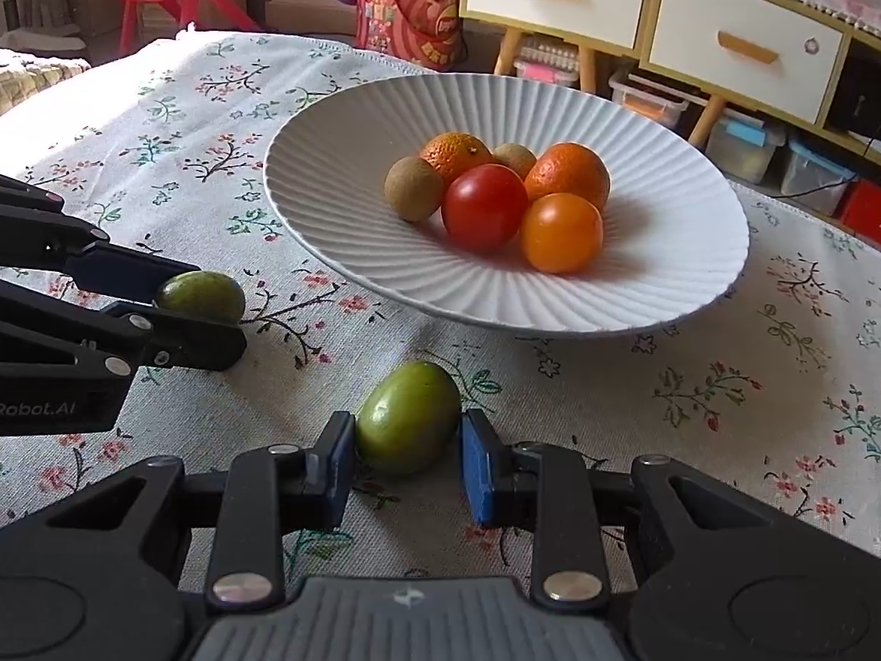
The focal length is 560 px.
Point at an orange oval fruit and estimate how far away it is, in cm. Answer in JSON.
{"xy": [567, 168], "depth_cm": 22.6}
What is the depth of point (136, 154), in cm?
29.8
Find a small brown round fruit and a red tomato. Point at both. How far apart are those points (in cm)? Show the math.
Small brown round fruit: pixel (412, 182), depth ≈ 22.8 cm
Red tomato: pixel (484, 205), depth ≈ 21.8 cm
Gap across the image ≈ 3.0 cm
Depth gap = 22.8 − 21.8 = 1.0 cm
Total distance = √(gap across the image² + depth gap²) = √(3.0² + 1.0²) = 3.2 cm
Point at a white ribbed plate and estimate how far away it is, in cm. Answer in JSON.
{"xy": [675, 239], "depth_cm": 21.7}
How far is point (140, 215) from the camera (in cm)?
25.1
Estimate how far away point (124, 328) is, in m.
0.14
